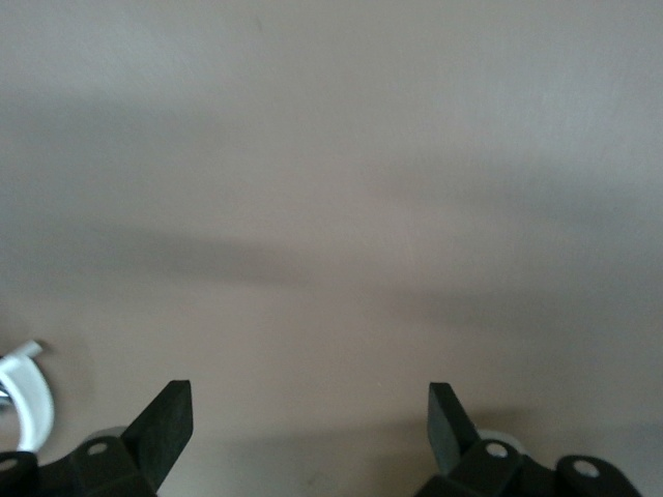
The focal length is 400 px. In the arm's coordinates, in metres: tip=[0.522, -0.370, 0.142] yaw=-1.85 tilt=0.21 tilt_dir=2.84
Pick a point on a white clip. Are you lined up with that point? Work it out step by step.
White clip: pixel (24, 382)
Where the gripper would land: (321, 275)
Offset right in the picture ~ -0.244 m
Offset up in the picture ~ -0.085 m
Picture right, in the arm's axes = (cos(yaw), sin(yaw)) = (cos(-1.85), sin(-1.85)) = (-0.276, -0.961)
Picture up, in the arm's axes = (-sin(yaw), cos(yaw)) = (0.961, -0.276)
Move = offset right * picture right + offset up * picture up = -0.244 * (-0.276, -0.961) + (-0.085) * (0.961, -0.276) = (-0.014, 0.258) m
New position = tip + move = (0.522, -0.370) + (-0.014, 0.258) = (0.508, -0.112) m
Length of the move = sqrt((-0.014)**2 + 0.258**2) = 0.258 m
Lined up (within 0.02 m)? 0.258 >= 0.02, so no
